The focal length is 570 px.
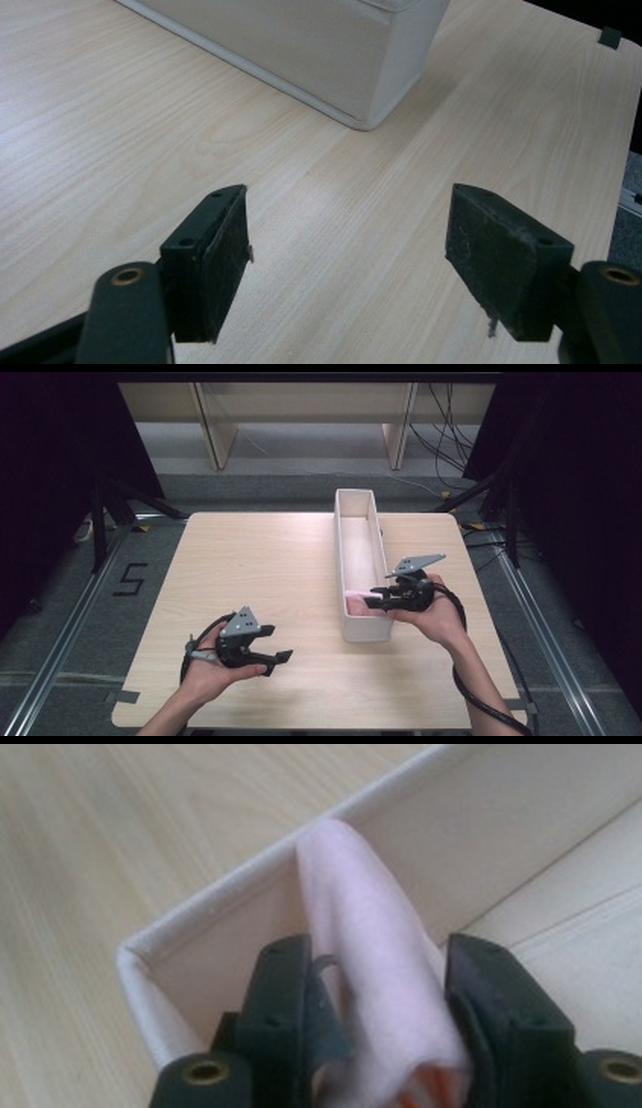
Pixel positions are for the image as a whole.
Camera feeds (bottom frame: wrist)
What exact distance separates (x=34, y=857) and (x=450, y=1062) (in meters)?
0.29

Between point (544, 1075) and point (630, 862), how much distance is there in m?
0.20

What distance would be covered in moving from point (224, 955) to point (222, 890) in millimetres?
20

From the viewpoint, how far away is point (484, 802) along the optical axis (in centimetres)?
18.4

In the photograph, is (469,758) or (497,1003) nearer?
(497,1003)

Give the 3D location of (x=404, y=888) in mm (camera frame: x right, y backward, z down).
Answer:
(28, -188, -12)

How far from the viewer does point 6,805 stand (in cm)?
34.1

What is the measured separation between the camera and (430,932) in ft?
0.71

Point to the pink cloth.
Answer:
(380, 953)

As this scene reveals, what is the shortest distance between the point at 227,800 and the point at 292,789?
0.118 feet

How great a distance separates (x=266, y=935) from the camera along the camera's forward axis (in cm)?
15.2

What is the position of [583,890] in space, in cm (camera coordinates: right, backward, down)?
(10.9, -23.3, -1.4)

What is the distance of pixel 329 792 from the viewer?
30.0 cm

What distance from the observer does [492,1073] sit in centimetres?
7.4

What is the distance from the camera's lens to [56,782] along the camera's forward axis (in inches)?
13.62

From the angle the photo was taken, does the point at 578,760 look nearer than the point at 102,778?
Yes

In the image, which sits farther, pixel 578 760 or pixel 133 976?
pixel 578 760

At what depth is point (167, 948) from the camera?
5.34 inches
